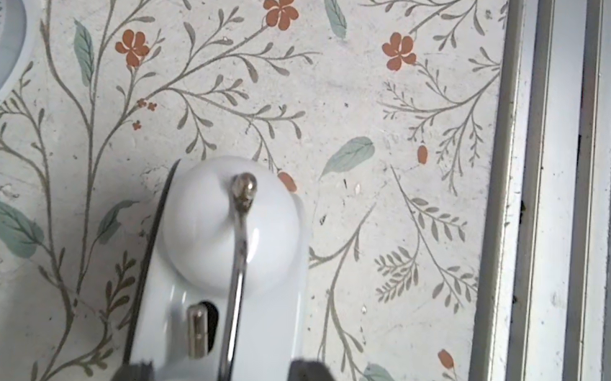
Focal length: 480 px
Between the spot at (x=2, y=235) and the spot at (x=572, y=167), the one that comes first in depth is the spot at (x=2, y=235).
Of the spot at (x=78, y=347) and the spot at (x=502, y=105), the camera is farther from the spot at (x=502, y=105).
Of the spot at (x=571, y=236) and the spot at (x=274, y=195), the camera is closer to the spot at (x=274, y=195).
